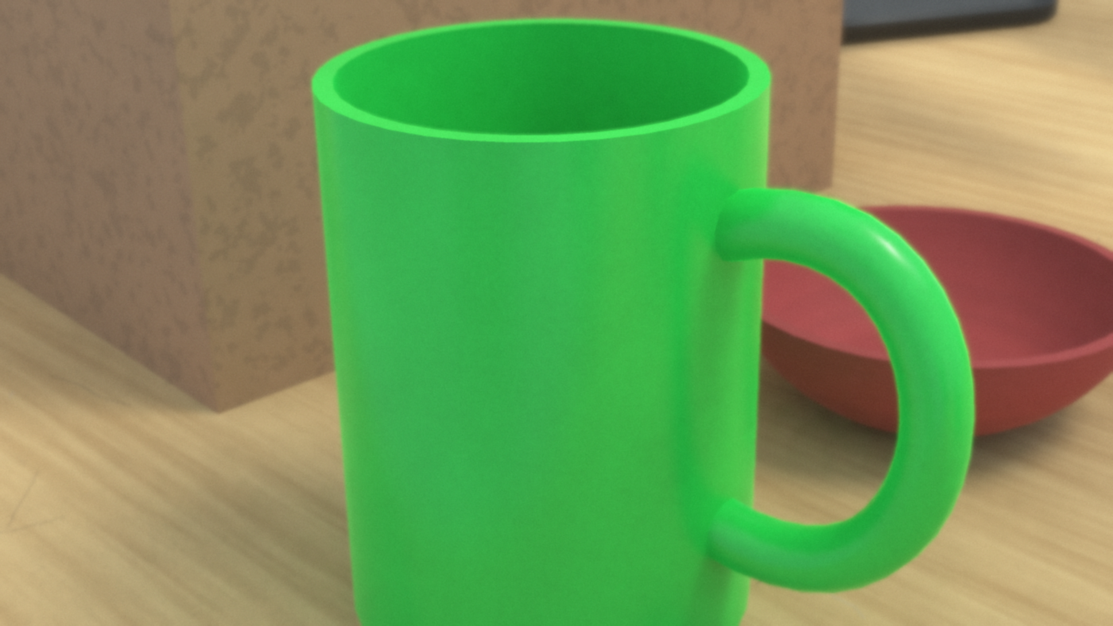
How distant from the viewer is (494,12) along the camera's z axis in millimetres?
339

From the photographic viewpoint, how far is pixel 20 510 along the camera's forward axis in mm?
288

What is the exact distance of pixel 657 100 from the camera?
0.26 m

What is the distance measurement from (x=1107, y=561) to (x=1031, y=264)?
0.295ft

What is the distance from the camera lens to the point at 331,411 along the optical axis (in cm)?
32.1

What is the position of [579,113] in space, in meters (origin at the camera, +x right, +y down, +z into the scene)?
(0.004, -0.034, 0.261)

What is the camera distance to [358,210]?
0.21 meters

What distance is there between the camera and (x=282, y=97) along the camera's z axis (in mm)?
309

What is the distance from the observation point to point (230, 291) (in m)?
0.31

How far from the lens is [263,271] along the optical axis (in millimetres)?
318

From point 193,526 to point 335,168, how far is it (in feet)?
0.31

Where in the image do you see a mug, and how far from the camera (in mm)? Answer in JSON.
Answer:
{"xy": [592, 331], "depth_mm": 209}

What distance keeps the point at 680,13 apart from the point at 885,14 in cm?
23.4

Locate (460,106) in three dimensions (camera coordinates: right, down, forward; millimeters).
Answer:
(-16, -34, 258)

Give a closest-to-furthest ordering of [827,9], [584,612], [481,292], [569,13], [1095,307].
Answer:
[481,292], [584,612], [1095,307], [569,13], [827,9]

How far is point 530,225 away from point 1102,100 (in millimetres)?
369

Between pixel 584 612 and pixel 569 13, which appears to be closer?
pixel 584 612
